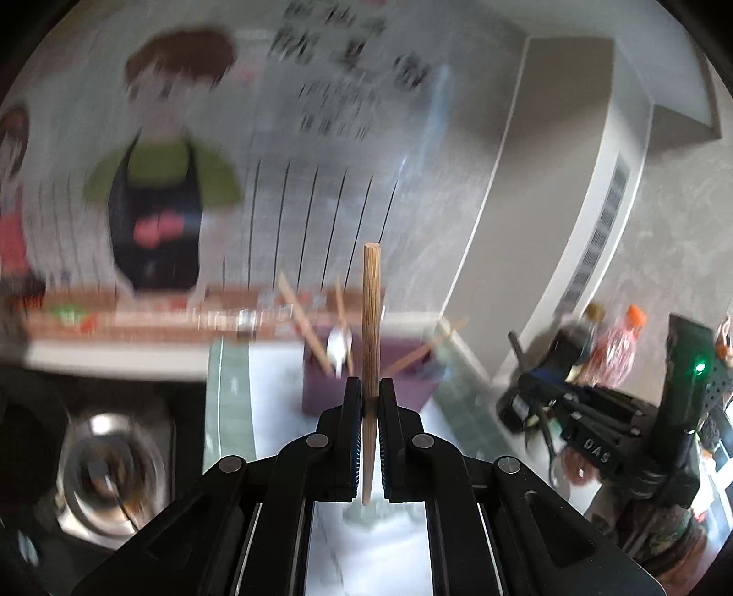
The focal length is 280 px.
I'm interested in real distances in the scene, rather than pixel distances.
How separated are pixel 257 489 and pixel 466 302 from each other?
20.53 inches

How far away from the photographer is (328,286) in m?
0.472

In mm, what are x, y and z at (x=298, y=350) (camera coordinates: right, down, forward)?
(-122, 71, 487)

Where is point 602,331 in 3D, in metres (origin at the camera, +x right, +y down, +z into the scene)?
(0.403, 0.037, 0.360)

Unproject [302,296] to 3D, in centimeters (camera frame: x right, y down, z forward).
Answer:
(-10.9, -2.3, 46.5)

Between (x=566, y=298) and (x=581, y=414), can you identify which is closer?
(x=581, y=414)

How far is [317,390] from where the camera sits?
34.8 centimetres

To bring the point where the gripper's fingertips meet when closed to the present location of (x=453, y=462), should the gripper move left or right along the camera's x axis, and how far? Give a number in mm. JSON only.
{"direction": "right", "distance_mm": 23}

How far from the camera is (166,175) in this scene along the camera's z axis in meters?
0.276

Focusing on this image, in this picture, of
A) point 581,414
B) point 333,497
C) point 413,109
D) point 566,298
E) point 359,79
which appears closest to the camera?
point 333,497

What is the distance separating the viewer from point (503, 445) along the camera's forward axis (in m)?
0.391

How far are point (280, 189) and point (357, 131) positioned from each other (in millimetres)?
133

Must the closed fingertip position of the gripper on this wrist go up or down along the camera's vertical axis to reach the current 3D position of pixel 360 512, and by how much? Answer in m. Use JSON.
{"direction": "down", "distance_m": 0.212}

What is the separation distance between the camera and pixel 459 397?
0.470 metres

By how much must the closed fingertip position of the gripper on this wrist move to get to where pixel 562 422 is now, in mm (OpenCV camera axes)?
(132, 41, 15)

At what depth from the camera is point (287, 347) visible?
0.485 meters

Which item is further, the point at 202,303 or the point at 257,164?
the point at 202,303

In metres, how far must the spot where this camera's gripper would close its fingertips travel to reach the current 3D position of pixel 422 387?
0.261

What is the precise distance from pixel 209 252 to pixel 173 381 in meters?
0.207

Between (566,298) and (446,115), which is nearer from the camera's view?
(446,115)

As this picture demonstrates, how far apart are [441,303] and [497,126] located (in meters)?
0.375

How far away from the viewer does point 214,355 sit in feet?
1.331

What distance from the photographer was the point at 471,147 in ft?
1.290

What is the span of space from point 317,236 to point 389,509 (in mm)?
394

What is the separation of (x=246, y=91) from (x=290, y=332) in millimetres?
392

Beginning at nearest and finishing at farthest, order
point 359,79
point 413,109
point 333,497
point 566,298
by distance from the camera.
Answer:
1. point 333,497
2. point 359,79
3. point 413,109
4. point 566,298

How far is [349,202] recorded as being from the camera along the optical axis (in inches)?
15.56
